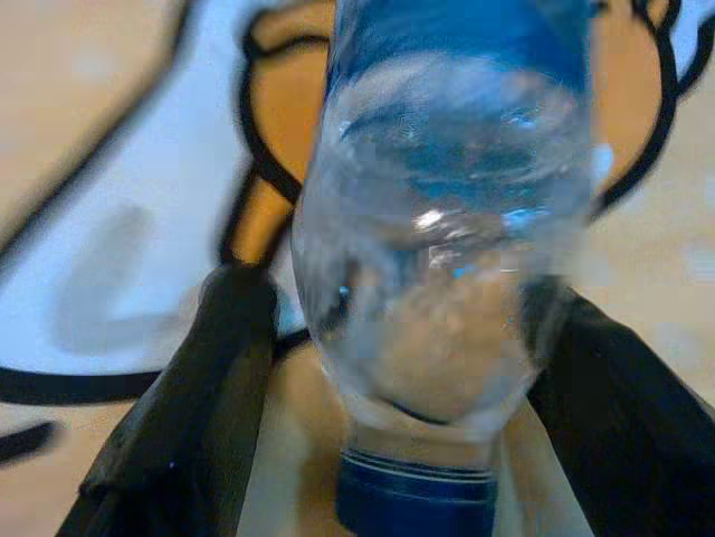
### Between the spot at pixel column 436, row 462 and the spot at pixel column 101, row 79, which is at greater depth?
It's the spot at pixel column 101, row 79.

### Tell me the distance between the camera and the spot at pixel column 240, row 340.
7.3 cm, roughly.

### Please estimate how far the spot at pixel column 479, row 349 lies from the spot at pixel column 101, row 79.
The distance is about 10.9 cm.

### In terms of distance to the camera, which is greater: the spot at pixel column 249, row 163 or the spot at pixel column 479, row 349?
The spot at pixel column 249, row 163 is further away.

